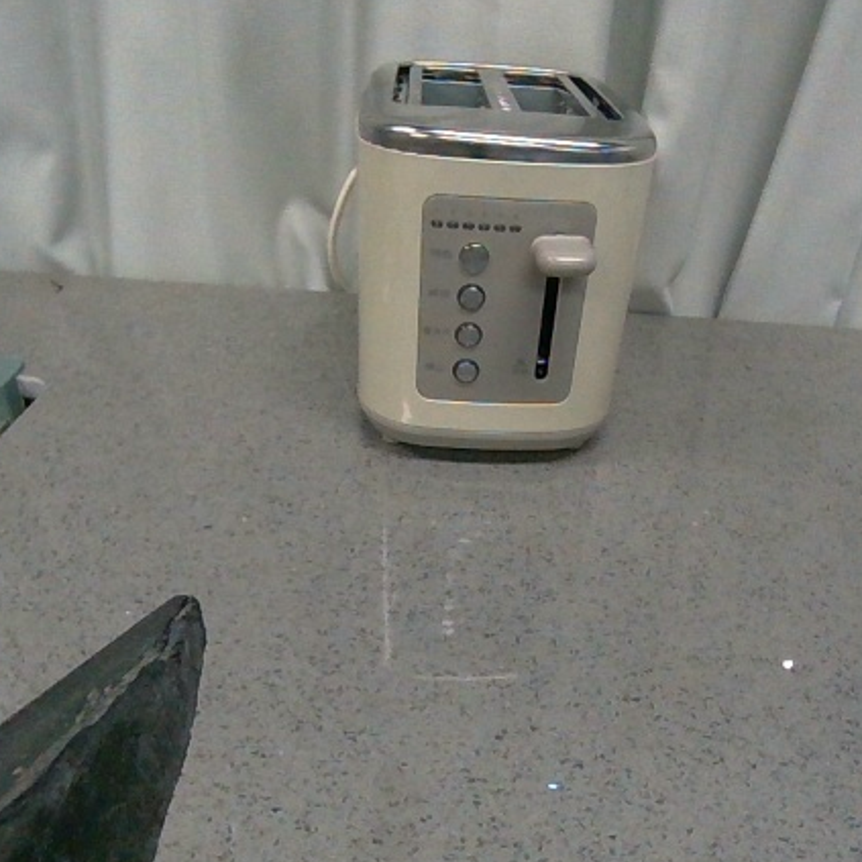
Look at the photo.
how much further does the gripper need to advance to be level with the toaster seen at [506, 178]
About 33.0 centimetres.

